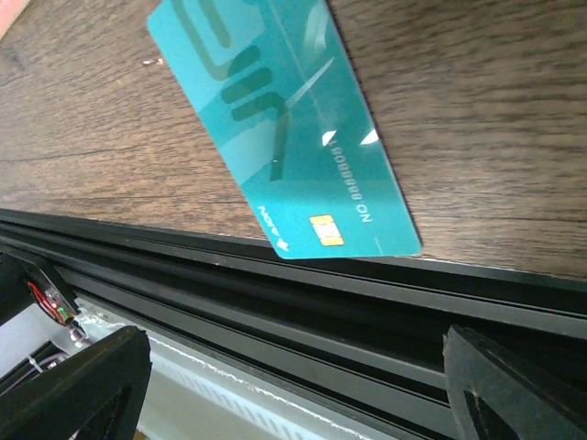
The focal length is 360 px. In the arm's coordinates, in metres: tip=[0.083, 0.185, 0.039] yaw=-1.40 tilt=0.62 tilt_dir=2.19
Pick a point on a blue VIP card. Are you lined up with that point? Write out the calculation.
Blue VIP card: at (261, 68)
Spot straight below the gripper: (359, 261)
Error right in the image: about -0.030 m
Error up in the image: about 0.059 m
Image right, in the arm's axes = (cos(yaw), sin(yaw)) = (cos(-1.40), sin(-1.40)) = (0.170, -0.985)
Image up, in the arm's axes = (-sin(yaw), cos(yaw)) = (0.985, 0.170)
Move = error right * image right + error up * image up = -0.030 * (0.170, -0.985) + 0.059 * (0.985, 0.170) = (0.053, 0.040) m
New position = tip + move = (0.083, 0.185) + (0.053, 0.040) = (0.136, 0.225) m
Length of the move = sqrt(0.053^2 + 0.040^2) = 0.066 m
Lined up (within 0.02 m)? 0.066 >= 0.02, so no
